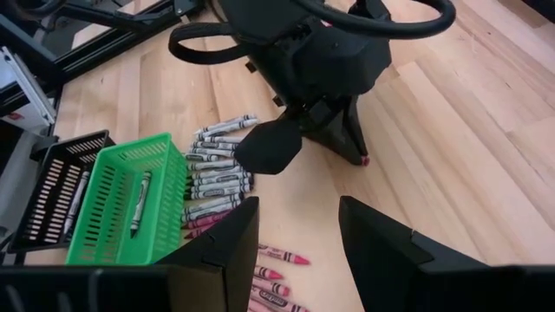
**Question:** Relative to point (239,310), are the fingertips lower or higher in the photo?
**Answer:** higher

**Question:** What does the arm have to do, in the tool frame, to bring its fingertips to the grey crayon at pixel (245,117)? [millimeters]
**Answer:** left by 49 mm, down by 24 mm, forward by 267 mm

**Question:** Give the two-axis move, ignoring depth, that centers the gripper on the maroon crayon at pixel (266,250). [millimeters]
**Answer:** left by 19 mm, down by 134 mm

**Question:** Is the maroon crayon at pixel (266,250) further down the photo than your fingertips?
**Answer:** yes

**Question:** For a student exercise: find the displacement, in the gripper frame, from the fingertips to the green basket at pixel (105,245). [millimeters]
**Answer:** left by 215 mm, down by 162 mm, forward by 182 mm

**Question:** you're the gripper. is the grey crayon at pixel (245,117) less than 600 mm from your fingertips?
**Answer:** yes

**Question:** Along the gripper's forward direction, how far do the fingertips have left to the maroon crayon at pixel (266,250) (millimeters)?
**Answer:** 140 mm

